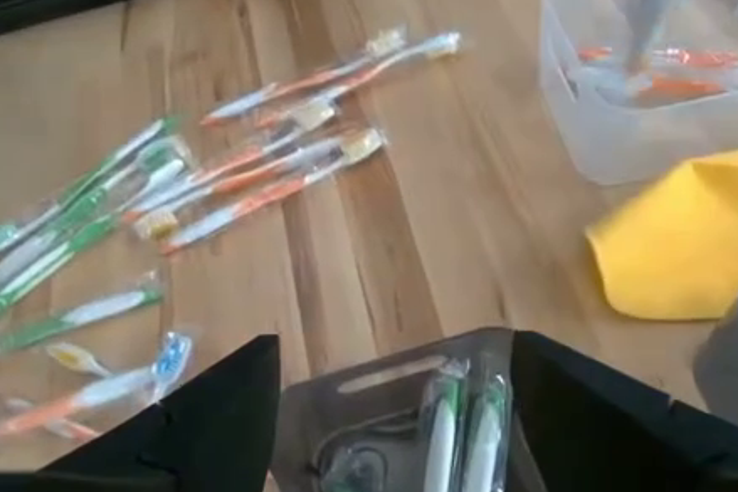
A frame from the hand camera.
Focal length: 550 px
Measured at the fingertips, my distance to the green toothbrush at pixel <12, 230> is 42.2 centimeters.
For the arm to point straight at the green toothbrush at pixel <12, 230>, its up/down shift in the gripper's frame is 7.2 centimeters down.
